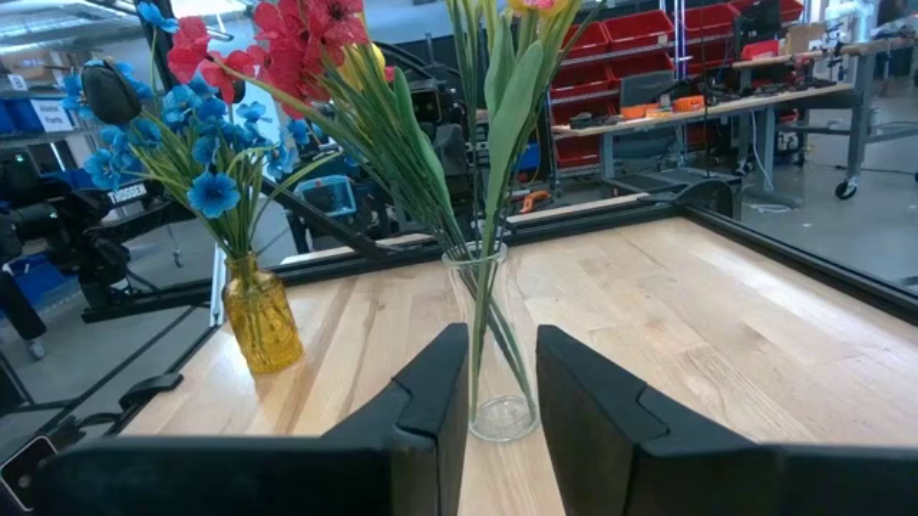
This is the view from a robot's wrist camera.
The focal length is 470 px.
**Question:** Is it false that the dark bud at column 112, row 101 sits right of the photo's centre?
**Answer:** Yes.

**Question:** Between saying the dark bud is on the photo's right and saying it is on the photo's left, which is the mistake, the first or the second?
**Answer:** The first.

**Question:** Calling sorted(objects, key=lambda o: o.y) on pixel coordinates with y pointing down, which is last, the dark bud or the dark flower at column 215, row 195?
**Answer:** The dark flower.

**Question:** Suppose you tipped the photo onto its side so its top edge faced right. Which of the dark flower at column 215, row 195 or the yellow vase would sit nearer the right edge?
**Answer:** The dark flower.

